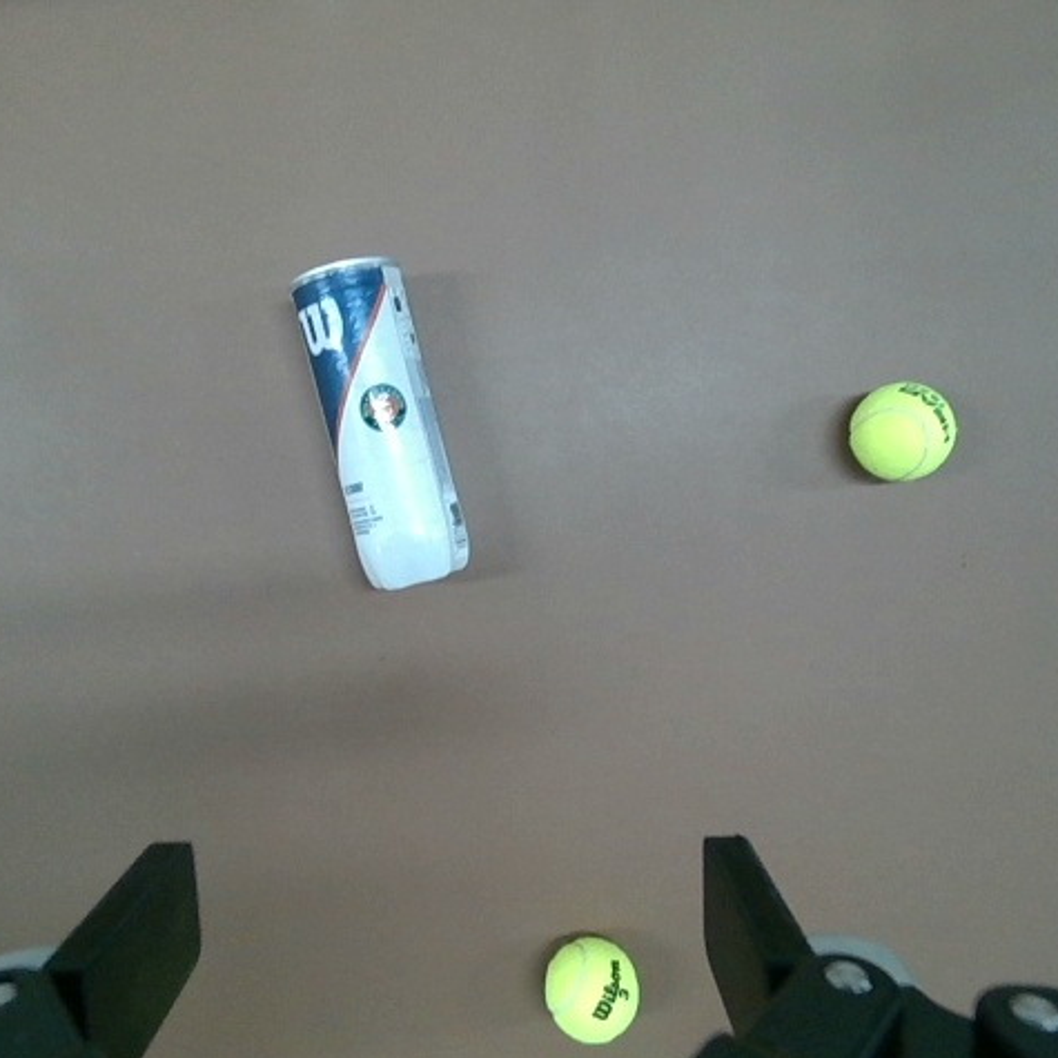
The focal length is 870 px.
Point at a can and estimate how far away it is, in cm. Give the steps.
Position in the image: (353, 301)
Endpoints: (340, 260), (422, 582)
Size in the image = sqrt((422 - 340)^2 + (582 - 260)^2) = 332 px
Real size: about 20.9 cm
Depth = focal length * real size / size in the image = 870 * 20.9 / 332 = 54.8 cm
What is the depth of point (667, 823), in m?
0.646
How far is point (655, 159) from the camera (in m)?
0.599
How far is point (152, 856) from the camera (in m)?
0.145
